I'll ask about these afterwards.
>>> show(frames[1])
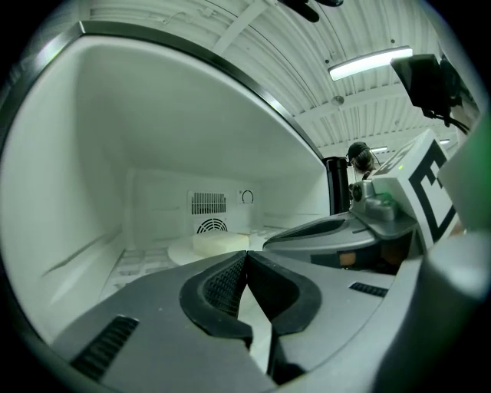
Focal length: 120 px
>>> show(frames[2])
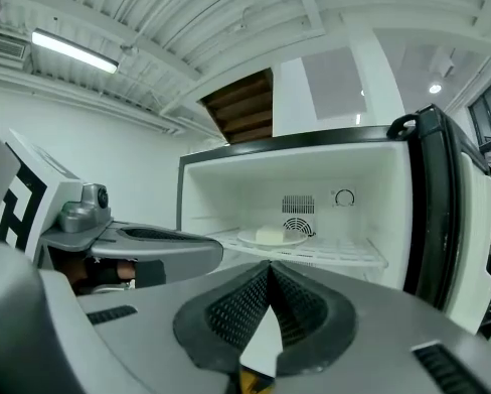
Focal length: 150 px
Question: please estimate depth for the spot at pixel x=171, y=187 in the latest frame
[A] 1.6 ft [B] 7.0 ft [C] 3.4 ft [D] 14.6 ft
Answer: D

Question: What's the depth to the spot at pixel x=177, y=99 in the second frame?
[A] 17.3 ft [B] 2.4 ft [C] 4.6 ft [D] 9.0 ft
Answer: D

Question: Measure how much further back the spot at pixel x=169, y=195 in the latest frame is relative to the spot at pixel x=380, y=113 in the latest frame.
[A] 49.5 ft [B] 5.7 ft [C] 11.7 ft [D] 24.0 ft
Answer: C

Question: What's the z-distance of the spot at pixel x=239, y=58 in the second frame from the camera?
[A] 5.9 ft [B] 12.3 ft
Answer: A

